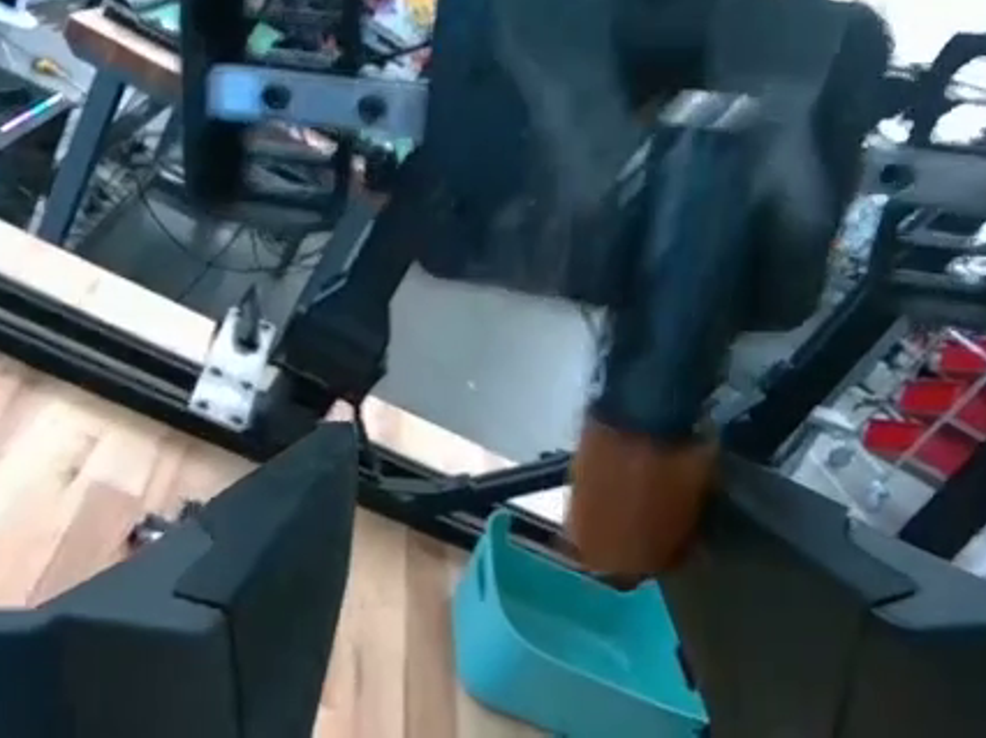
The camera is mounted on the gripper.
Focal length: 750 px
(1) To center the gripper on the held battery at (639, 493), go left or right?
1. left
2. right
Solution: 2. right
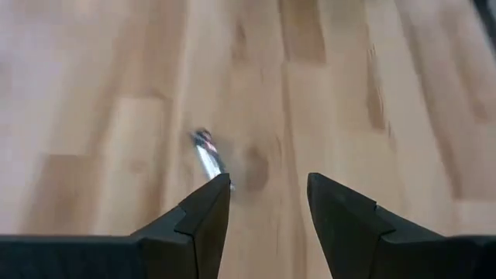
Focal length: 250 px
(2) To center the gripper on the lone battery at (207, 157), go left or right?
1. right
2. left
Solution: 2. left
